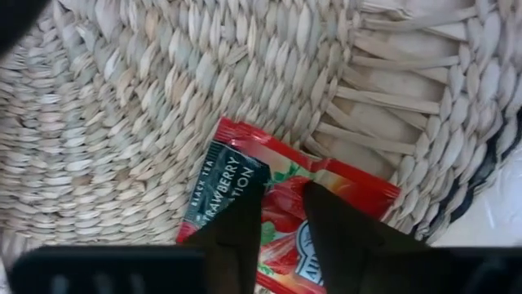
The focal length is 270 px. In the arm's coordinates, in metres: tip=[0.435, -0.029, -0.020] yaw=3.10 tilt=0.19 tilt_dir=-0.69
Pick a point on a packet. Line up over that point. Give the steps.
Packet: pixel (281, 168)
Where the gripper would land: (287, 195)
Error right in the picture ≈ -0.002 m
Error up in the picture ≈ 0.014 m
Picture right, in the arm's axes = (cos(yaw), sin(yaw)) = (cos(3.10), sin(3.10)) = (-0.999, 0.042)
Picture up, in the arm's axes = (-sin(yaw), cos(yaw)) = (-0.042, -0.999)
Move = error right · picture right + error up · picture up = -0.002 · (-0.999, 0.042) + 0.014 · (-0.042, -0.999) = (0.001, -0.014) m
New position = tip + move = (0.435, -0.029) + (0.001, -0.014) = (0.436, -0.043) m
Length of the move = √(0.001² + (-0.014)²) = 0.014 m
Lined up before the move (within 0.02 m)? 0.014 < 0.02, so yes
